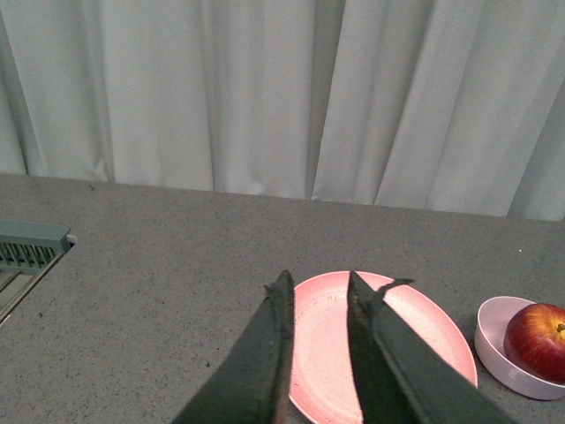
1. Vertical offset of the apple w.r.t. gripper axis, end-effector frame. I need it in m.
0.228 down
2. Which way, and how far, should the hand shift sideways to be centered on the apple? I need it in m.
0.260 right
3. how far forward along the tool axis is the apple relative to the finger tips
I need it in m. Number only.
0.180
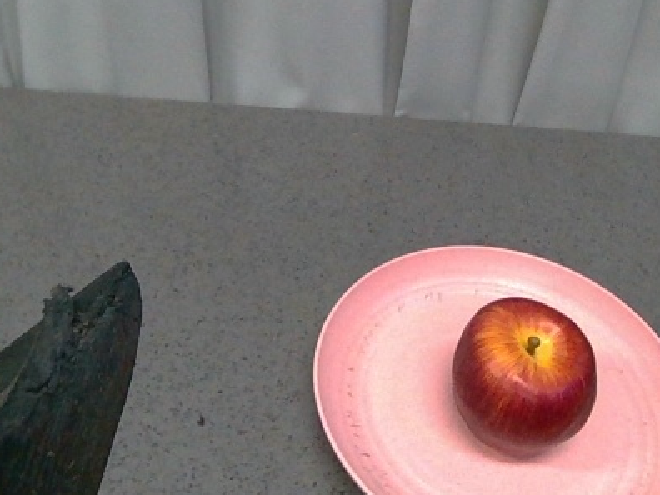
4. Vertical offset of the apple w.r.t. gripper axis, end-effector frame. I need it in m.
0.199 down
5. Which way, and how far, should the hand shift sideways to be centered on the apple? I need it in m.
0.082 right
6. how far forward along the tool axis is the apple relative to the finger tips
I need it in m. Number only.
0.163
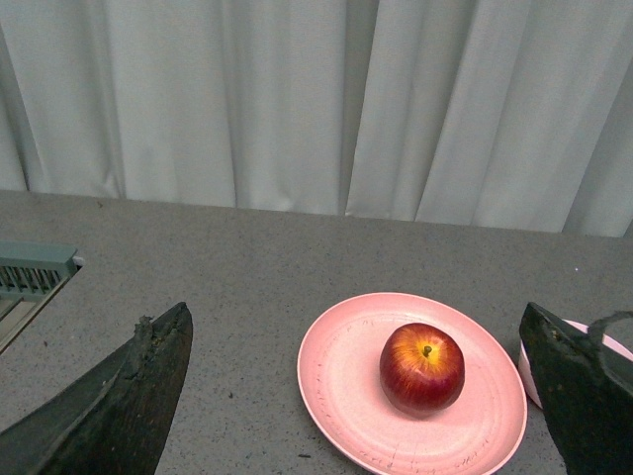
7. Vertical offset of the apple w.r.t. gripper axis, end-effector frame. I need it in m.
0.202 down
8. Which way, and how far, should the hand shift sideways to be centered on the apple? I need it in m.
0.084 right
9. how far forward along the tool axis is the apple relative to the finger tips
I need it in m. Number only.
0.163
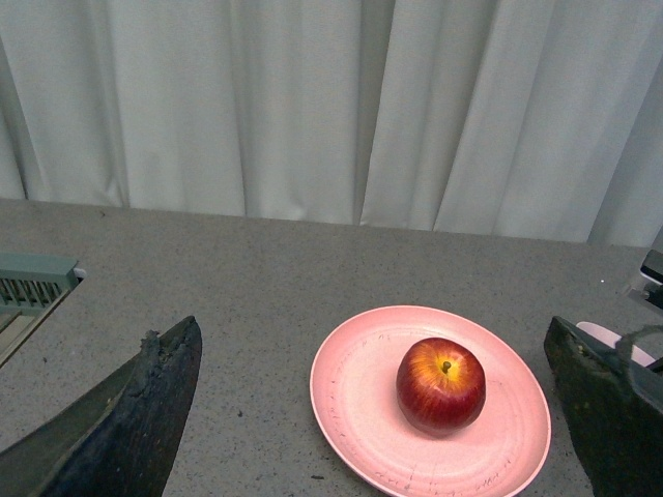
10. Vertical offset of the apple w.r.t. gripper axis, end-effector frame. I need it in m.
0.198 down
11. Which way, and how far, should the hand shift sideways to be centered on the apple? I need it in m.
0.083 right
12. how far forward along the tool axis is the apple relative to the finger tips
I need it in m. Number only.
0.170
